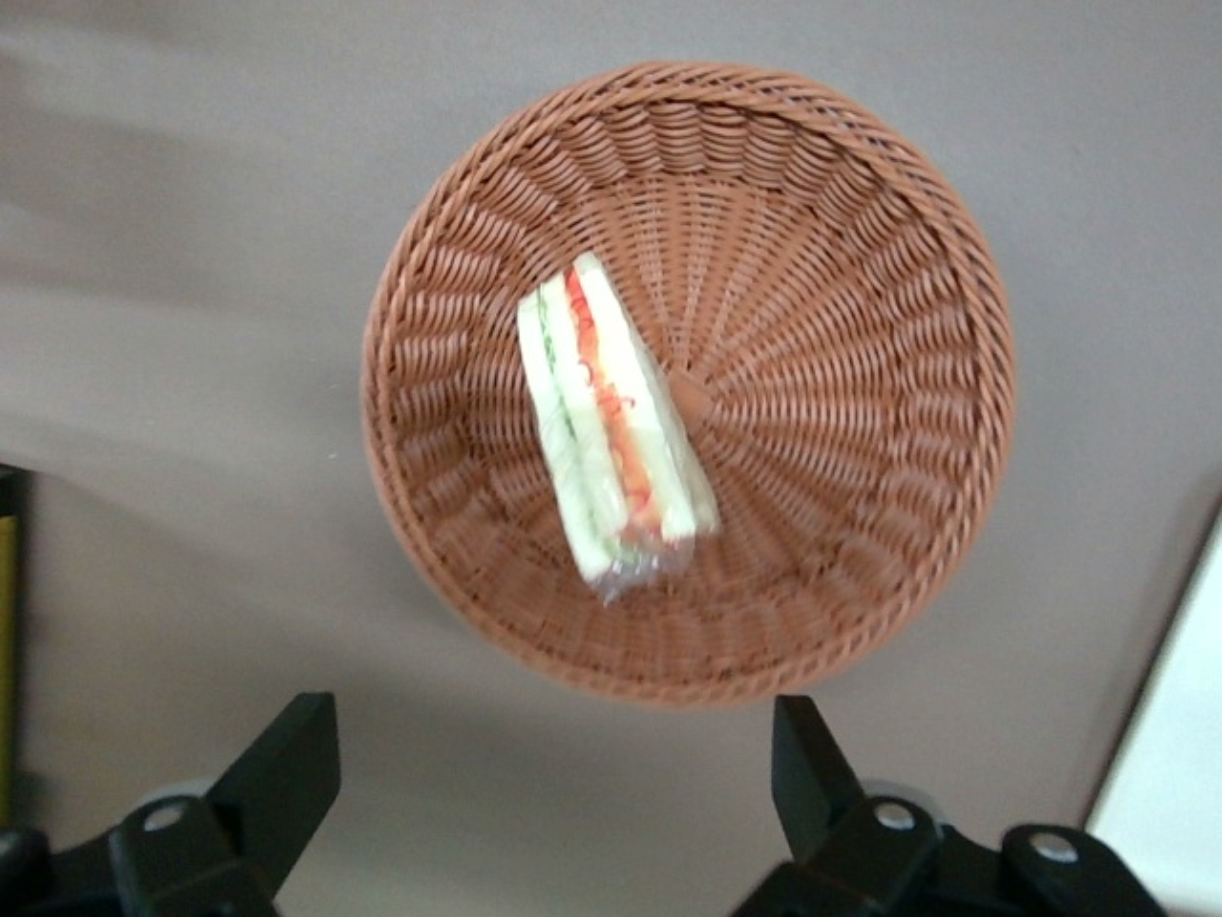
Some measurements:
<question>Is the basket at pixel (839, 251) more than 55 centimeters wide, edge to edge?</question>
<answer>Nope.</answer>
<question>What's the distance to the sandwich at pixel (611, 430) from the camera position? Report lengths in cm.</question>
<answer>Looks like 28.9 centimeters.</answer>
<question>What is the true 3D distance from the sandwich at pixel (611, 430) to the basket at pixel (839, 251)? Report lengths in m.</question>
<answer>Approximately 0.154 meters.</answer>
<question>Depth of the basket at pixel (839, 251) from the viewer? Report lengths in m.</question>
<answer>The camera is 0.353 meters from the basket at pixel (839, 251).</answer>
